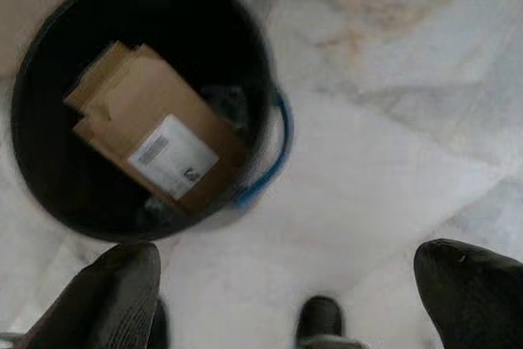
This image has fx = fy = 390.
Prompt: To grasp the label, what opening width is needed?
Response: 9.4 centimetres

Prompt: Estimate the camera's range to the box.
Response: 50.6 centimetres

